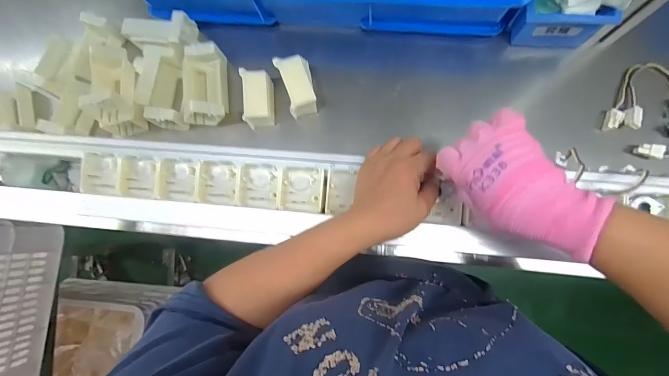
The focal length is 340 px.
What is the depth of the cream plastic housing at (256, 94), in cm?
53.0
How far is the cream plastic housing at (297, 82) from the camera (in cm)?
51.7
